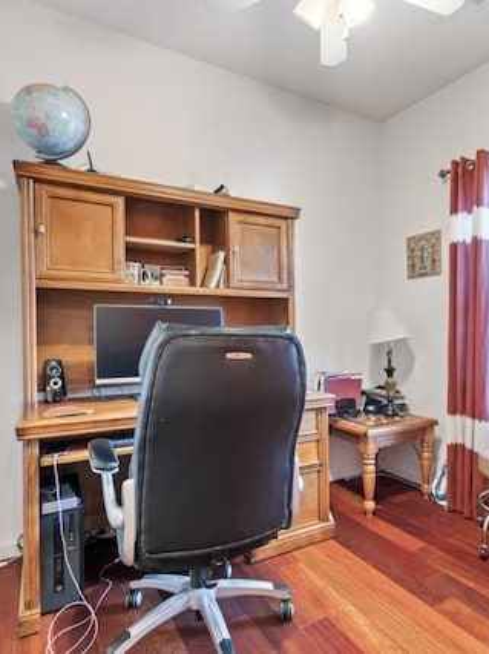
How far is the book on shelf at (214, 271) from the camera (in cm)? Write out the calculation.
Edges: (220, 250), (210, 288)
True span ≈ 22.7 cm
Span in pixels = √((220 - 210)² + (288 - 250)²) = 39 px
Focal length ≈ 450 px
Distance = focal length × true span / span in pixels = 450 × 22.7 / 39 = 261.9 cm
